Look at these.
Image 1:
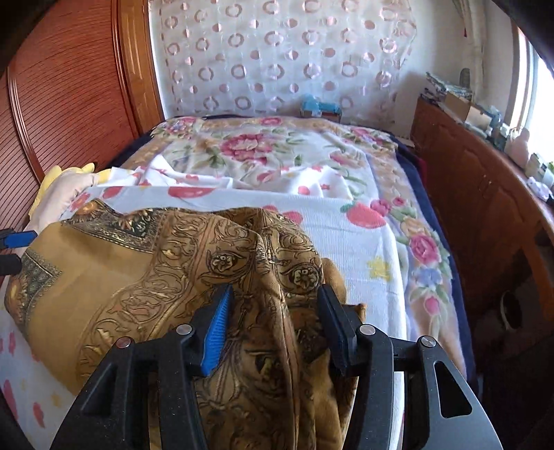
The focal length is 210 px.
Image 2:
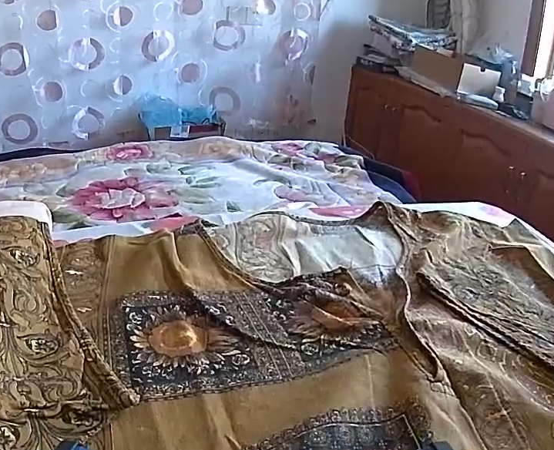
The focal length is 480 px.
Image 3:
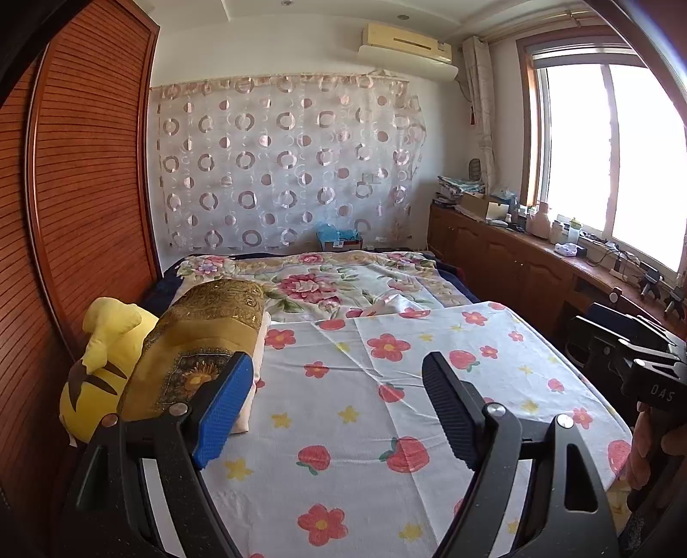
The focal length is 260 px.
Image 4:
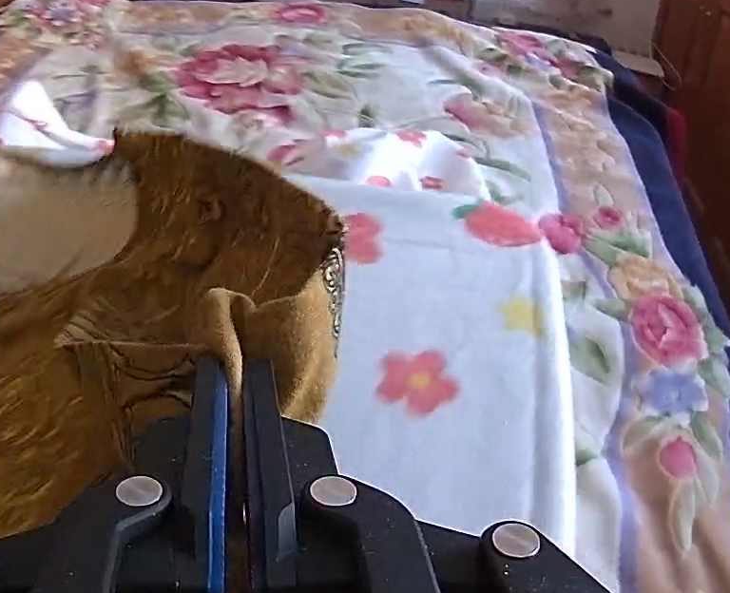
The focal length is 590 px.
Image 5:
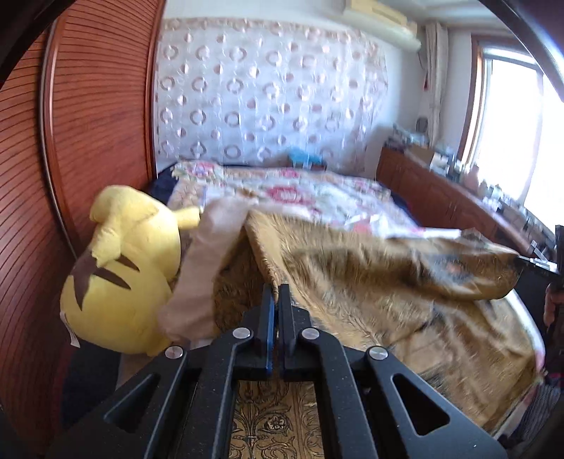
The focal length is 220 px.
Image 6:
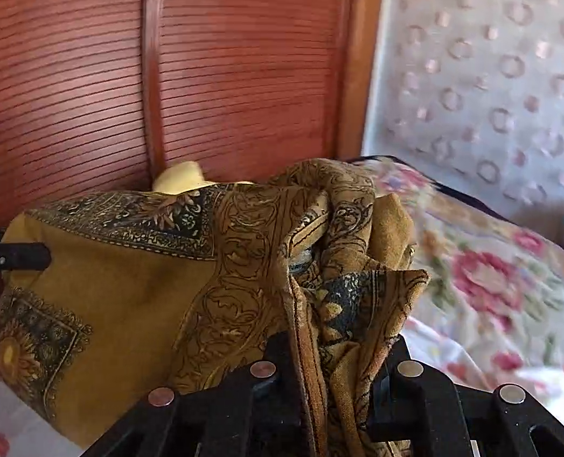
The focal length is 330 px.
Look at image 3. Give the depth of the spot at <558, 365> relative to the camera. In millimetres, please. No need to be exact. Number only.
332
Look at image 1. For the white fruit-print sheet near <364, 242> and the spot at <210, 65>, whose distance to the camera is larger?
spot at <210, 65>
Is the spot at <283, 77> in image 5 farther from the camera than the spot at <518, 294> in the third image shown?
Yes.
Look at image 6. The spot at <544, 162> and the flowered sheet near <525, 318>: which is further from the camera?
spot at <544, 162>
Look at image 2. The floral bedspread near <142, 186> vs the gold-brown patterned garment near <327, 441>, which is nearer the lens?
gold-brown patterned garment
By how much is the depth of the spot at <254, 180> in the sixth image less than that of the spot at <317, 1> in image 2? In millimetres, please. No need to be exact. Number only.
917
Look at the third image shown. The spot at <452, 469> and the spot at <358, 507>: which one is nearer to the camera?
spot at <358, 507>
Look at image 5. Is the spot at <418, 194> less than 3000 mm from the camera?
Yes.
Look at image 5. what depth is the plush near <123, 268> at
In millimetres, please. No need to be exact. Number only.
335
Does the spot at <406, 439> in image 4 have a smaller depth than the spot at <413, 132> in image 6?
Yes.
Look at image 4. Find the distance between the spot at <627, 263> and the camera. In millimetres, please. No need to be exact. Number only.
721
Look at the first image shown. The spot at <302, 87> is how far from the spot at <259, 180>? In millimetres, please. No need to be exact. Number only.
1337
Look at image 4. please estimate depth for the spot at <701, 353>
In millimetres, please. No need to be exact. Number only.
617
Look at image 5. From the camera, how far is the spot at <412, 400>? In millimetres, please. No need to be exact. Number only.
45
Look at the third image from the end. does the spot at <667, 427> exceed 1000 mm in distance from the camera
No.
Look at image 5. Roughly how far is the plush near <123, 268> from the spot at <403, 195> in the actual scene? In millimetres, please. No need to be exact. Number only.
2096
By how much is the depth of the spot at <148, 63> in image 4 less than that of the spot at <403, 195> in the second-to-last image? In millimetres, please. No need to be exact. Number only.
759
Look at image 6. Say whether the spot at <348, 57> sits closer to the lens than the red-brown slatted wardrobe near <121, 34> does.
No.
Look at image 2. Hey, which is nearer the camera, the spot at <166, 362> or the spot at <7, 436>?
spot at <7, 436>
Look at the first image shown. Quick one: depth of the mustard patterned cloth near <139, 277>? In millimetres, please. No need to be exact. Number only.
121
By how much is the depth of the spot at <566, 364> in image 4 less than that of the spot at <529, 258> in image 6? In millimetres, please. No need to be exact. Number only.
615
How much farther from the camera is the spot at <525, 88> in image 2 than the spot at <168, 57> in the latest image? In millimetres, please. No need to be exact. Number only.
961
